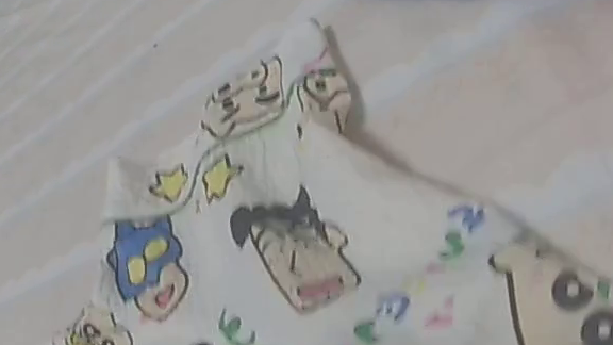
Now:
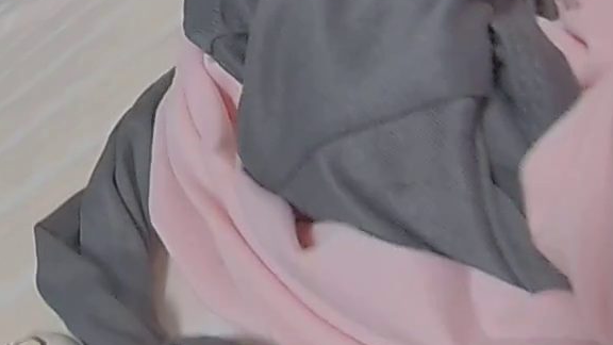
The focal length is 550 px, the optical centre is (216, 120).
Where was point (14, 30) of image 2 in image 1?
out of view
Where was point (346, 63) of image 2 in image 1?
out of view
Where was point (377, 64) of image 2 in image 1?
out of view
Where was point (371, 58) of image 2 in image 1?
out of view
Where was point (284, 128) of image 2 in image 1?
out of view
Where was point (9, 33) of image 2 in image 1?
out of view
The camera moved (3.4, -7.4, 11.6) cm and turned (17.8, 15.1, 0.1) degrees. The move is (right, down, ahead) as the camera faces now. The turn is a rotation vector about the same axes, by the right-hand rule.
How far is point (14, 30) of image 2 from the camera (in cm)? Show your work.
Match in image 1: out of view, so can't triangulate
Depth by eye ≈ 61.9 cm
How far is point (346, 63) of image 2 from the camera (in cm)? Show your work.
Match in image 1: out of view, so can't triangulate
Depth by eye ≈ 11.1 cm
